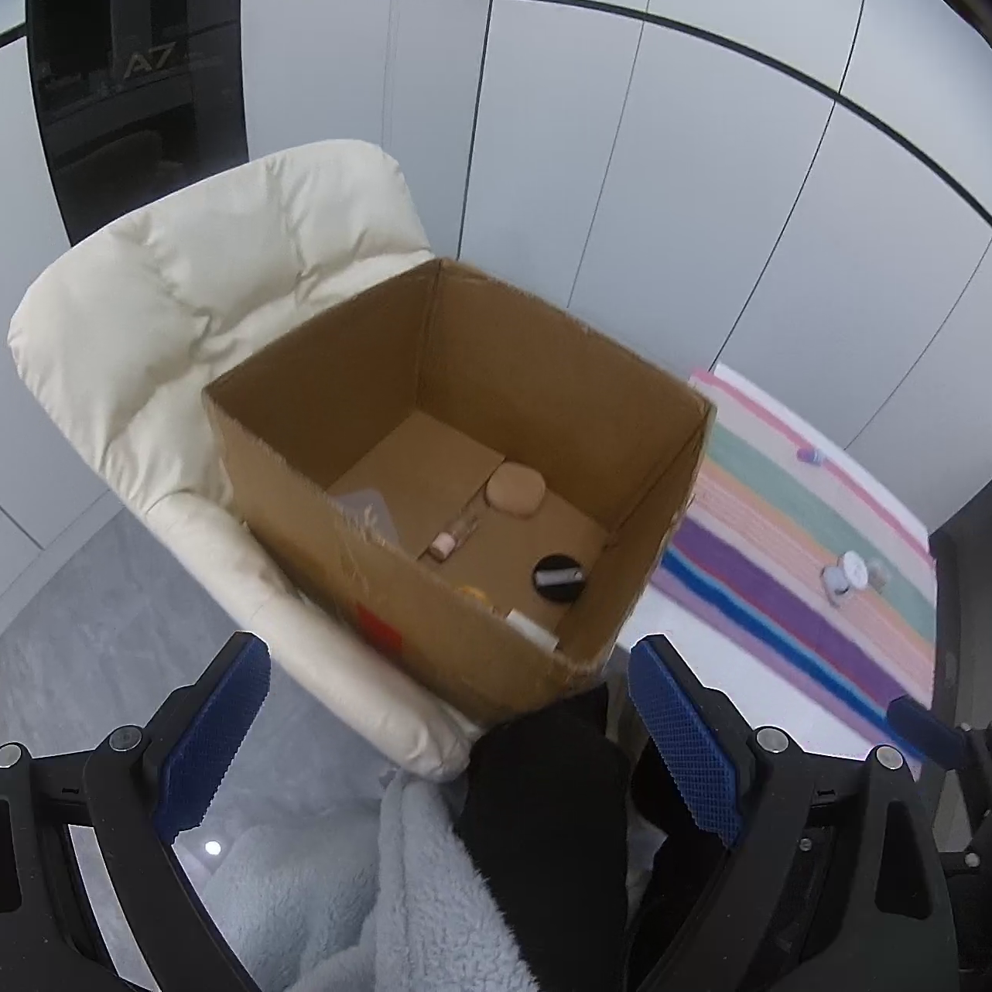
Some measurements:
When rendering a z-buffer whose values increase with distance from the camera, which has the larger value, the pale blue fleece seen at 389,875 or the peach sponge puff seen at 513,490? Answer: The peach sponge puff
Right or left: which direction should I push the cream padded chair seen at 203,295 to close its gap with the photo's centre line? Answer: Right
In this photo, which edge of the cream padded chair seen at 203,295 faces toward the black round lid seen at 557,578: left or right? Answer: Right
